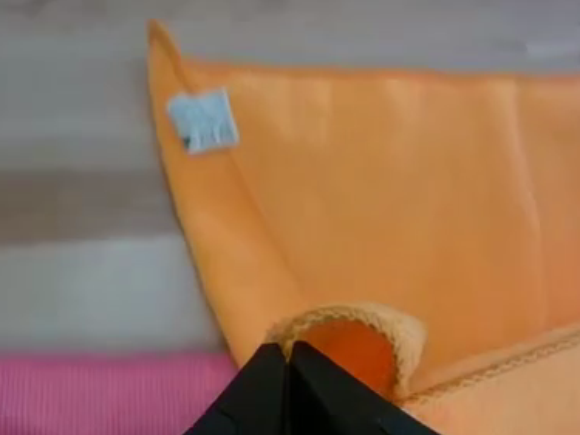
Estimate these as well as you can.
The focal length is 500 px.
Query: What's the grasp width for the small white tag?
Result: about 0.9 in
Query: Along the viewing direction, how far away is the small white tag?
Result: about 7.9 in
